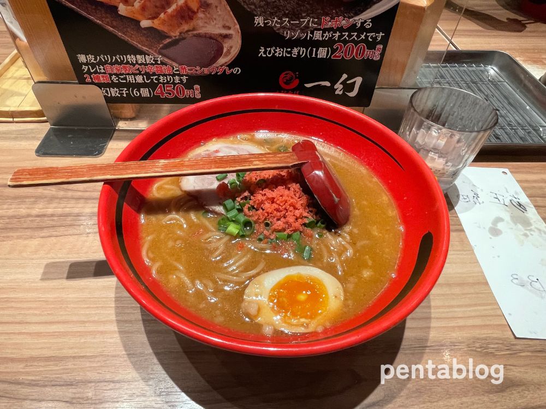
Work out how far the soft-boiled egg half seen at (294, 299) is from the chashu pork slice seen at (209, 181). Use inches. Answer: 4.3 in.
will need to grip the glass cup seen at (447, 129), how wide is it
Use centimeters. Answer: 7.0 cm.
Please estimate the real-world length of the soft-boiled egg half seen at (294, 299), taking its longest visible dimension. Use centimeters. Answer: 5.6 cm.
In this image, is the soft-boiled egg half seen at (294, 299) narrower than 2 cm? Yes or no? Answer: No.
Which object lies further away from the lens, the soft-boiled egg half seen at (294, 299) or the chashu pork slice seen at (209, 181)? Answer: The chashu pork slice.
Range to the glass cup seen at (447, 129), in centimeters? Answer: 30.1 cm.
